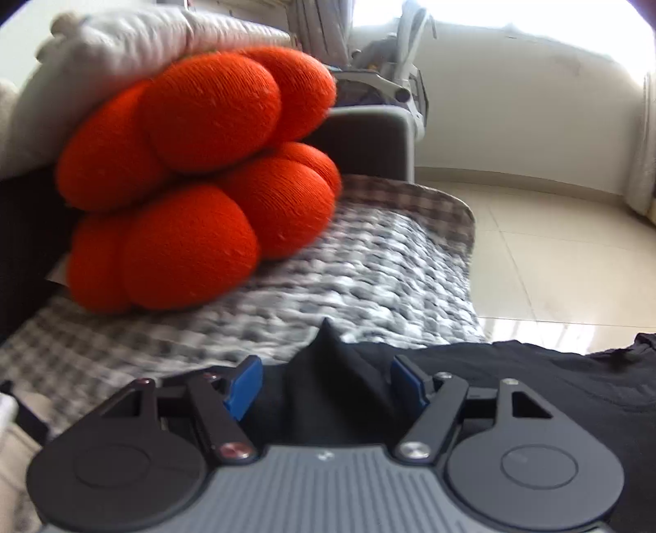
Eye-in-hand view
Quick one: depth of the orange knotted cushion located at (197,176) in cm? Answer in JSON.
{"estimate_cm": 26.3}
How much distance separates the camera from the checked grey-and-white blanket located at (369,266) in cm? Answer in JSON.
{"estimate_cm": 30.1}
Point to a black garment. Answer in JSON.
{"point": [574, 379]}
Let me know the depth of pixel (177,358). Measure in cm. Answer in JSON.
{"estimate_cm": 21.5}
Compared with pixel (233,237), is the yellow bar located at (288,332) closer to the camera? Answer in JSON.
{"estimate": null}
